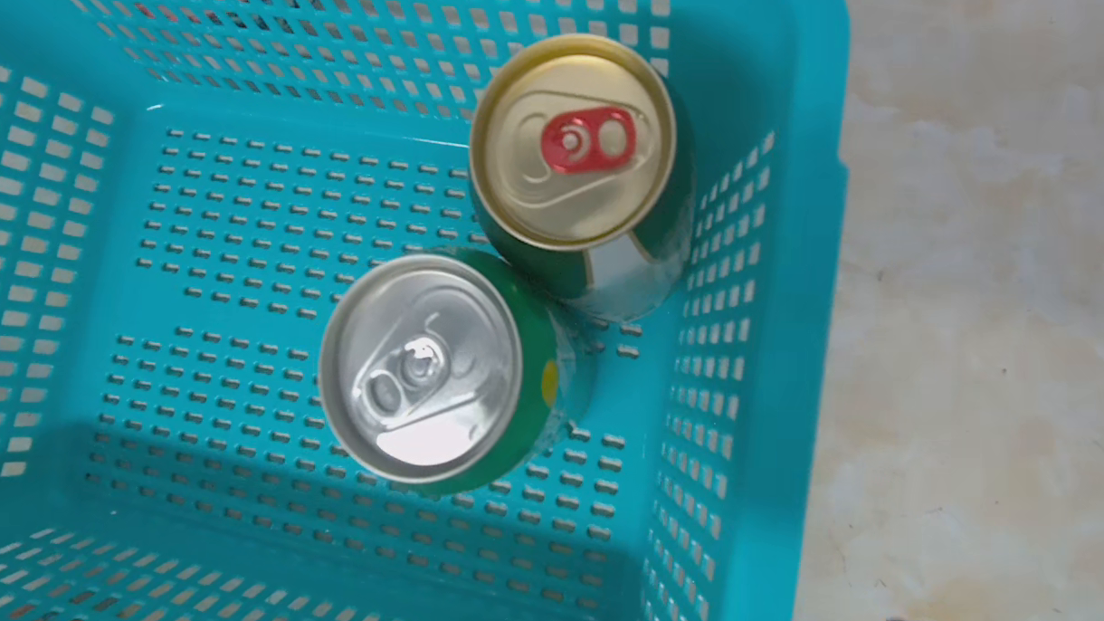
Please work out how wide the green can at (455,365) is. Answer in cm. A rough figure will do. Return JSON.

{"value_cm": 7}

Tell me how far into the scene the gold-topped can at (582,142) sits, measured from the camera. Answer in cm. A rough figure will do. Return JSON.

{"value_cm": 16}

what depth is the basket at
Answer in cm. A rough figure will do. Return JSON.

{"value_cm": 29}

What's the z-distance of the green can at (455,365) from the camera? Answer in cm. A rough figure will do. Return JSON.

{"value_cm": 15}

